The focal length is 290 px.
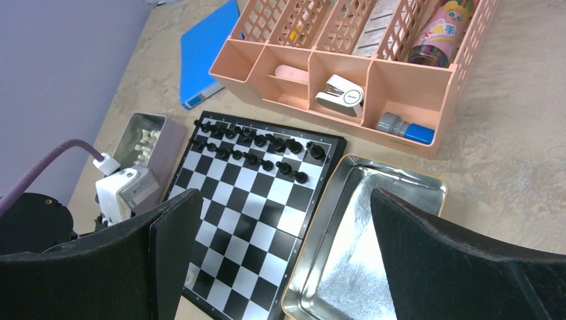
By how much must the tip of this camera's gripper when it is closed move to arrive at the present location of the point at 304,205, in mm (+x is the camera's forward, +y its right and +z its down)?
(224, 22, 36)

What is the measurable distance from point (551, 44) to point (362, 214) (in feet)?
0.914

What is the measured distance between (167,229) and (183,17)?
2.437ft

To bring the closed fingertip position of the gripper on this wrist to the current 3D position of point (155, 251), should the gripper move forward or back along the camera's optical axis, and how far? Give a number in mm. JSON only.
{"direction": "back", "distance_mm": 52}

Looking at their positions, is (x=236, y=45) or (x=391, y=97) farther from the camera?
(x=236, y=45)

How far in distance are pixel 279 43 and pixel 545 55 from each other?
322 mm

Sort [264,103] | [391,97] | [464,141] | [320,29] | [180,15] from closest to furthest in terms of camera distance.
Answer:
[464,141] < [391,97] < [264,103] < [320,29] < [180,15]

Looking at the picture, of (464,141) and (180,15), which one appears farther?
(180,15)

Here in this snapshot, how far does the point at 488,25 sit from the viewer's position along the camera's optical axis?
1.130 feet

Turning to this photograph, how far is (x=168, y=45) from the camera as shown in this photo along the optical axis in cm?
69.6

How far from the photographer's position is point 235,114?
50.8 centimetres

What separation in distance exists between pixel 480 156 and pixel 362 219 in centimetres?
14.5

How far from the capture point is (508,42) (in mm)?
336

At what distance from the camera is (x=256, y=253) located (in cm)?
38.2

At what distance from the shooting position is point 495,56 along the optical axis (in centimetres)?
33.7

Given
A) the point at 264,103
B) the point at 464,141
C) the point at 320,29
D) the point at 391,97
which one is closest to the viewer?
the point at 464,141

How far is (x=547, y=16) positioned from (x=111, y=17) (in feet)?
2.909

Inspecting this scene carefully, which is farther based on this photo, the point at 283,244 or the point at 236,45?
the point at 236,45

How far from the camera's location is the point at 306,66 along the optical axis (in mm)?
395

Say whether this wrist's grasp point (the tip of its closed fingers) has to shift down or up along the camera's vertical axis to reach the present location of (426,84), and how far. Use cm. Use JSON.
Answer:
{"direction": "up", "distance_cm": 10.1}

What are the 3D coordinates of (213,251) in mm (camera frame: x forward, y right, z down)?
(414, -107, 124)

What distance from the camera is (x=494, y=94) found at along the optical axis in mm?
325

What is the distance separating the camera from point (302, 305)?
1.109 ft

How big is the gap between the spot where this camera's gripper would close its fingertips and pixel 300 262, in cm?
21.9

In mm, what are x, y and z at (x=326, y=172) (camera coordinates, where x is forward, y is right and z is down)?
(373, 49, 10)

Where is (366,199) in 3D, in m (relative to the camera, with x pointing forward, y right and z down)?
(0.351, 0.094, 0.042)

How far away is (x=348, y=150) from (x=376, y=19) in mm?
196
